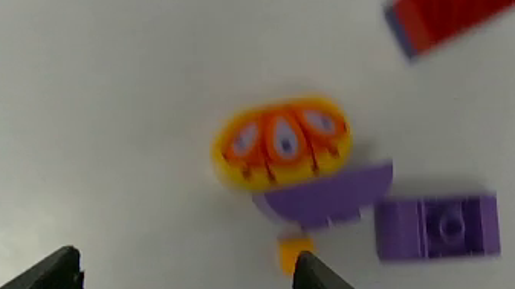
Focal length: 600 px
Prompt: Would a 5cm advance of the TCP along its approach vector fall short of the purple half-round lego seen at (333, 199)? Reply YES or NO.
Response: YES

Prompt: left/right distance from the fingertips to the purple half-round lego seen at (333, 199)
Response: Right: 6.3cm

